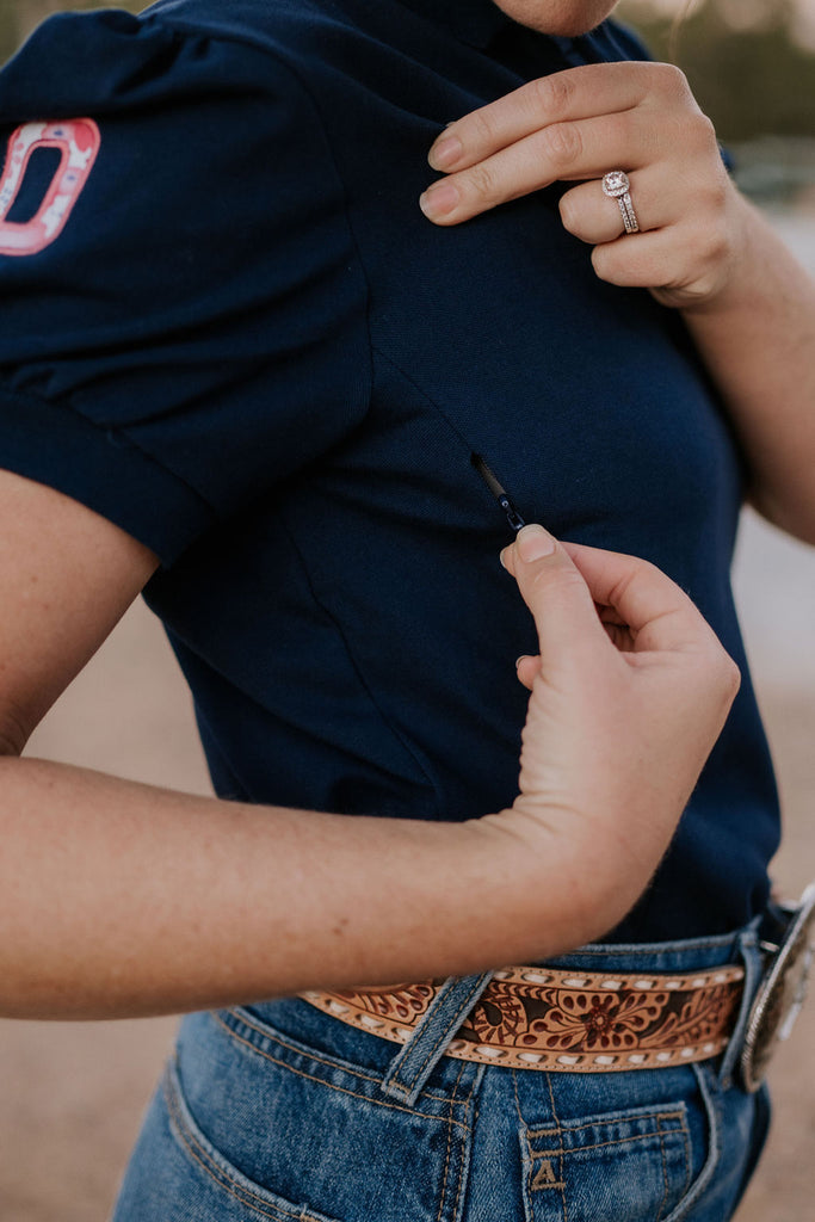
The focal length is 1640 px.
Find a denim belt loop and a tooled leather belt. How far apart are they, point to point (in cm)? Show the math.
Denim belt loop: at (747, 999), depth ≈ 59.1 cm
Tooled leather belt: at (565, 1017), depth ≈ 53.9 cm
Gap across the image ≈ 7.1 cm
Depth gap = 59.1 − 53.9 = 5.2 cm
Straight-line distance = √(gap across the image² + depth gap²) = √(7.1² + 5.2²) = 8.8 cm
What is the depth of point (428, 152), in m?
0.507
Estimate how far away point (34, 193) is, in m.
0.457
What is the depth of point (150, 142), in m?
0.457
